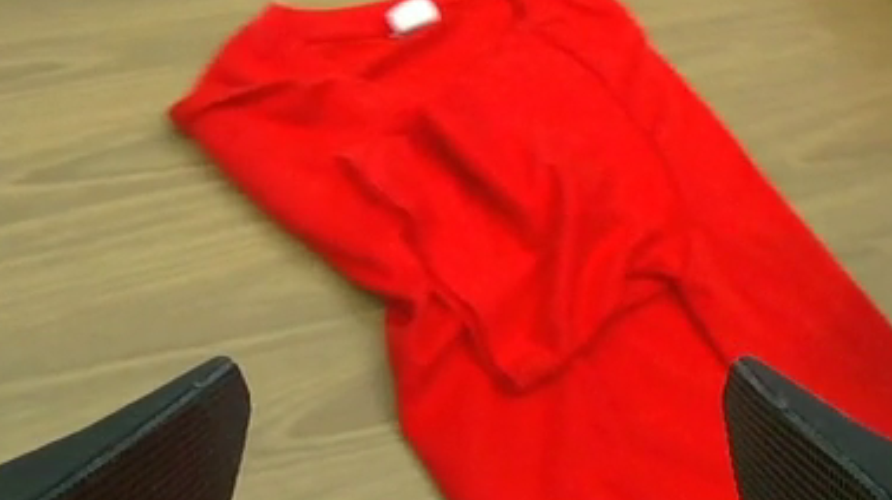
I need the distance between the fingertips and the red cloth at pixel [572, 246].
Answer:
33.3 cm
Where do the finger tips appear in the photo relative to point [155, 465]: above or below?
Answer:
above
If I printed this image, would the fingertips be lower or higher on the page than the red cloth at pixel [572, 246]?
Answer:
lower
